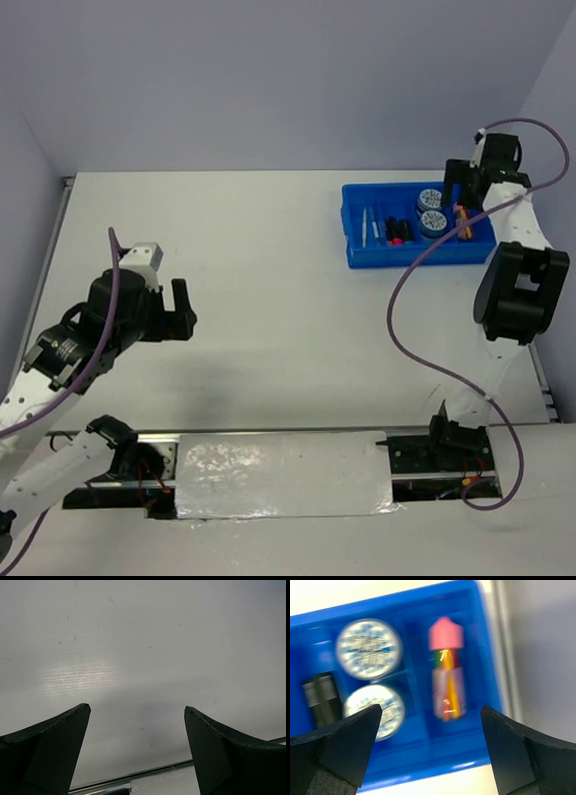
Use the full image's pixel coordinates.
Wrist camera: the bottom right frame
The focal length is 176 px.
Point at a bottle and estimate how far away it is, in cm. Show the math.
Position in the image: (445, 670)
Opposite edges: (445, 617), (449, 720)
Span in the image = sqrt((449 - 445)^2 + (720 - 617)^2) = 103 px
Physical span: about 13.1 cm
Depth = focal length * physical span / span in the image = 176 * 13.1 / 103 = 22.4 cm
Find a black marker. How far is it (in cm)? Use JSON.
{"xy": [320, 697], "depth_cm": 24.2}
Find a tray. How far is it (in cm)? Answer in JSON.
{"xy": [437, 752], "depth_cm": 22.8}
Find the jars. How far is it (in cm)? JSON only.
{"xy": [368, 648], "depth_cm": 18.6}
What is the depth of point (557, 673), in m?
0.22
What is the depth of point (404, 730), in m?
0.27
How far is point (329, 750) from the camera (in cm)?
8.0
